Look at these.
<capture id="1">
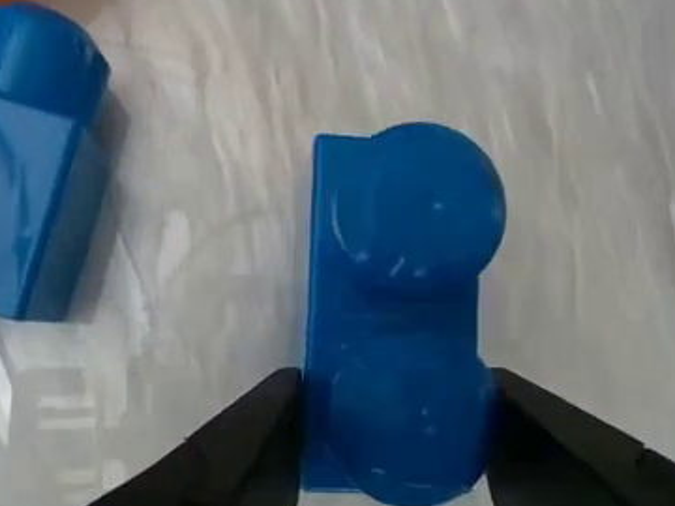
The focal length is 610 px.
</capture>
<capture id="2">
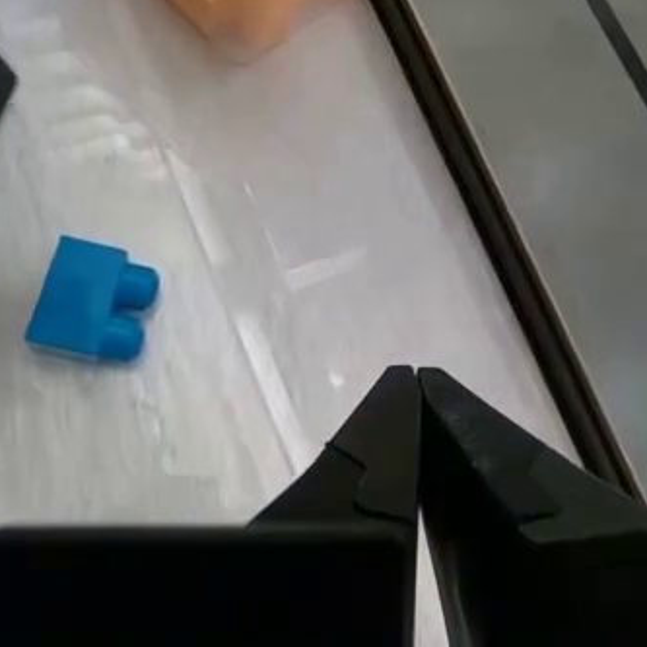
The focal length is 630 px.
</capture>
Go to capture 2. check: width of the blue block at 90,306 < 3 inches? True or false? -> True.
